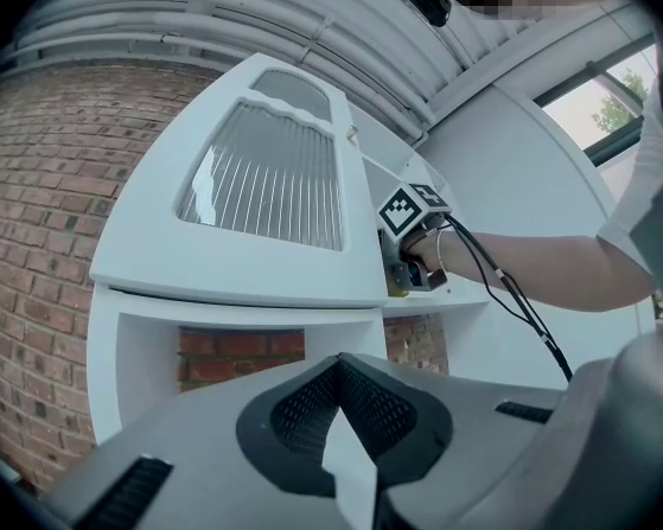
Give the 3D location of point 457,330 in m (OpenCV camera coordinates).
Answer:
(0.577, 0.304, 0.691)

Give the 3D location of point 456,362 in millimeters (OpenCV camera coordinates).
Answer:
(573, 456, 664)

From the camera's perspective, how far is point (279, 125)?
0.24 meters

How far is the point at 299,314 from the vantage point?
0.558 ft

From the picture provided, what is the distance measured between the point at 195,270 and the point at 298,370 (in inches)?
4.34

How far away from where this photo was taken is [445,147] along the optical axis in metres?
1.13

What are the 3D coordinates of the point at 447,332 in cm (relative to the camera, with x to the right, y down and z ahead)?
(54.9, 32.4, 72.6)

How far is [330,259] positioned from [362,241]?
61mm

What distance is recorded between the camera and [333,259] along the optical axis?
0.20m

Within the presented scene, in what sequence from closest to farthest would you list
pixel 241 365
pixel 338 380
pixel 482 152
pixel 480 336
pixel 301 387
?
pixel 301 387 < pixel 338 380 < pixel 241 365 < pixel 480 336 < pixel 482 152

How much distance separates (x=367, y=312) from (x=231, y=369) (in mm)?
359

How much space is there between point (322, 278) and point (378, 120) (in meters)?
1.43

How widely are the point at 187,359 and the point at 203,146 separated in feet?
1.35

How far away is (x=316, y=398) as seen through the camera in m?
0.08

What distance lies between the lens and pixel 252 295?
144 millimetres

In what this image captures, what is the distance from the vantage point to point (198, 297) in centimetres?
12.5

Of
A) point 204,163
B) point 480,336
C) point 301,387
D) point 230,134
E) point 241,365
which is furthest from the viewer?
point 480,336

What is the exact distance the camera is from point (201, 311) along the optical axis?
0.411 ft

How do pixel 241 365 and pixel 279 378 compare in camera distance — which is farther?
pixel 241 365

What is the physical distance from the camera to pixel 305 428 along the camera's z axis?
0.228 ft

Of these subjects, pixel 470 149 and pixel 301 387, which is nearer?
pixel 301 387

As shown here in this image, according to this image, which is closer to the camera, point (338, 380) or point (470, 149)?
point (338, 380)

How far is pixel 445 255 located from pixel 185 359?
52.8cm
